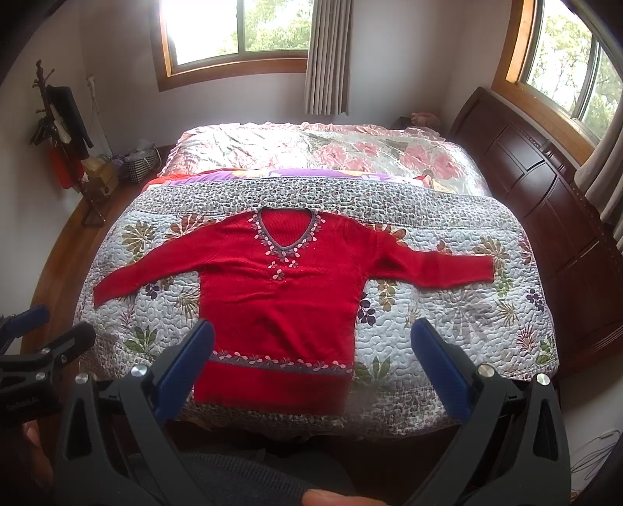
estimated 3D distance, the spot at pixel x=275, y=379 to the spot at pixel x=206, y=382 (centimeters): 17.3
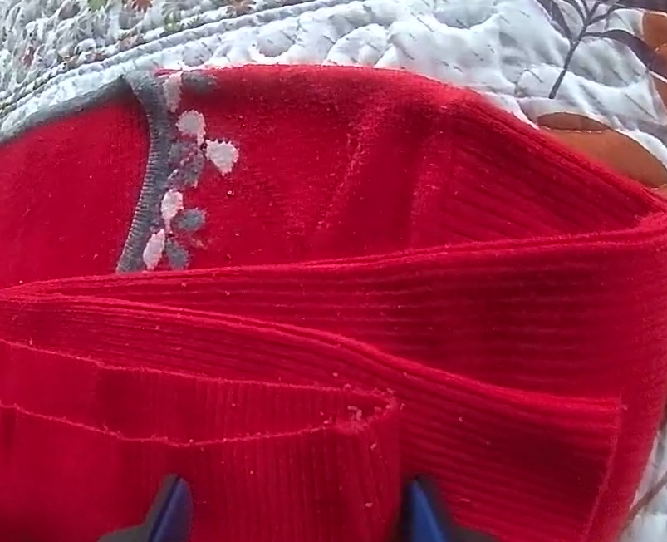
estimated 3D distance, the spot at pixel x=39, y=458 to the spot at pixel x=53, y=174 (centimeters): 12.4
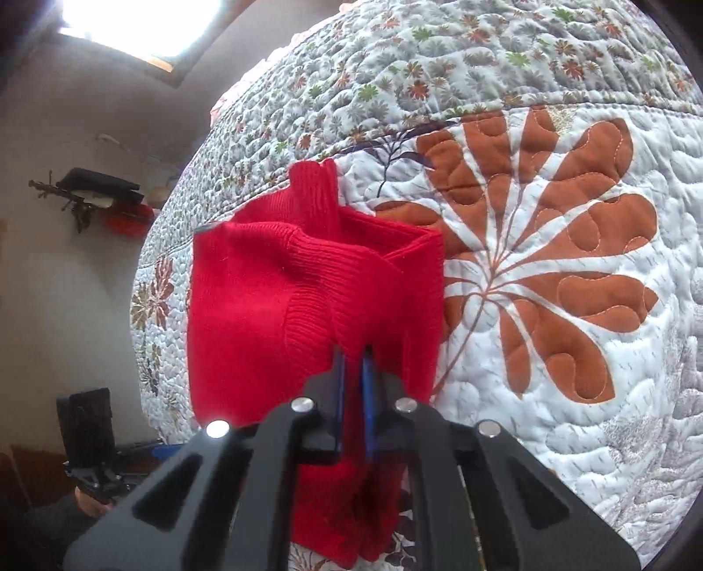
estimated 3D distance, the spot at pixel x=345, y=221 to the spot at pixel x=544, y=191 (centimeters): 11.3
